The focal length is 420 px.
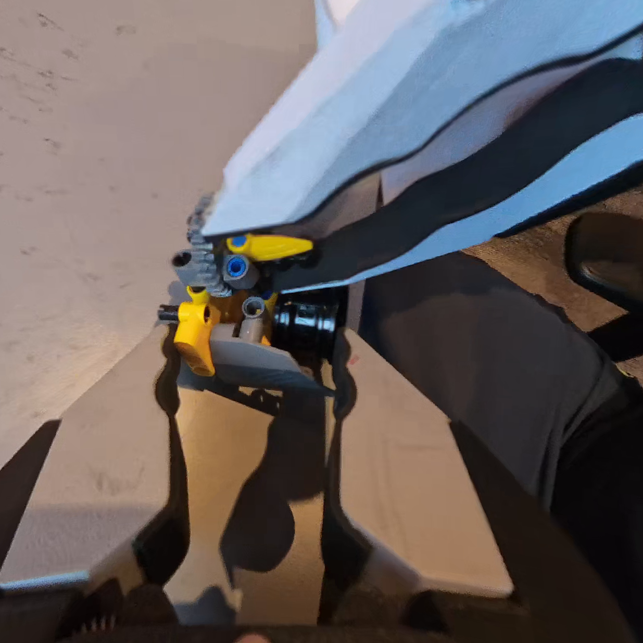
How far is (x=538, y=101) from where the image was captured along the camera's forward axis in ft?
0.37

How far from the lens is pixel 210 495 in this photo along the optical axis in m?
0.13

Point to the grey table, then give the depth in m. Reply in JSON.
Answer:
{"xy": [2, 221], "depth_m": 0.134}

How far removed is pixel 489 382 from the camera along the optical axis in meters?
0.34

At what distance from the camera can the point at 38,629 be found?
0.05 m

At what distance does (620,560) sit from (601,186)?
0.24m

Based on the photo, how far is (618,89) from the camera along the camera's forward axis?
4.14 inches

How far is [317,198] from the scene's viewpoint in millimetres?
94

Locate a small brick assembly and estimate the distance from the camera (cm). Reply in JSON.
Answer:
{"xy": [234, 329], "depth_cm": 12.6}

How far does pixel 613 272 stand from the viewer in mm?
386

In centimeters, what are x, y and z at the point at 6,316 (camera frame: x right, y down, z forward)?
(-10.3, -0.2, 12.3)

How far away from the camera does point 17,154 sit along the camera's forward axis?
14.5 centimetres

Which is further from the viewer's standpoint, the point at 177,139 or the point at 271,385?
the point at 177,139

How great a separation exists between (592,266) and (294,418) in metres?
0.33

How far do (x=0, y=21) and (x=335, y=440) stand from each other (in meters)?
0.21

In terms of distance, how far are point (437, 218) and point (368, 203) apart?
0.10 meters

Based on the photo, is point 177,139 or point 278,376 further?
point 177,139

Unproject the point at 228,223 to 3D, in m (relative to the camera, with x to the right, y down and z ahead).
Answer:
(-0.023, -0.023, 0.100)
